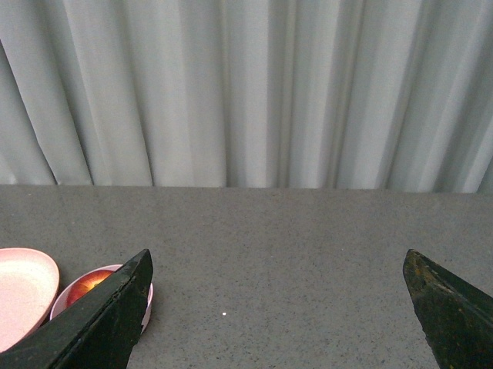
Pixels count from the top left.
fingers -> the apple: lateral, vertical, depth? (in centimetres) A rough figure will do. 22 to the left, 25 down, 22 forward
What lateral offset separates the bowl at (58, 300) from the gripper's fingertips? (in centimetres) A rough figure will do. 25 to the left
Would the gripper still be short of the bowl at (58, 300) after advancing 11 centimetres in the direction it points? yes
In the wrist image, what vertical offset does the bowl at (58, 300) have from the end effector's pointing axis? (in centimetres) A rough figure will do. 25 down
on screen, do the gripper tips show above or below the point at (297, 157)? below
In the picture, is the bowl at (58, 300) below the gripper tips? yes
